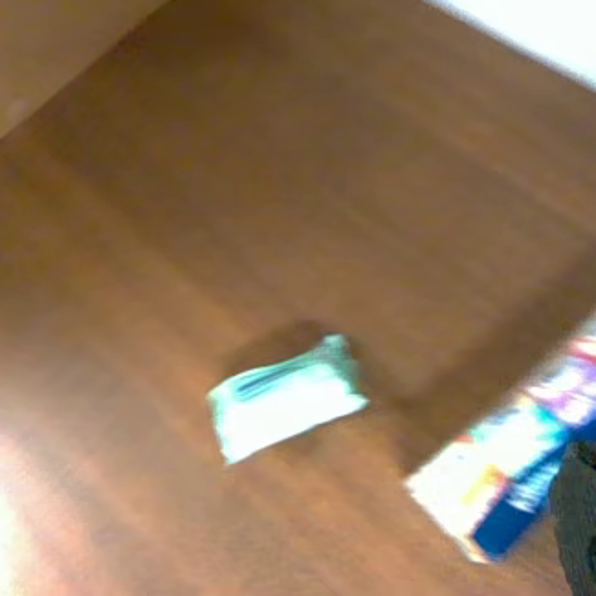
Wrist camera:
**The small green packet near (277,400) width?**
Roughly 2.3 inches

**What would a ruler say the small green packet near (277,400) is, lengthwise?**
Roughly 4.7 inches

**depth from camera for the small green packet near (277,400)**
Roughly 18.1 inches

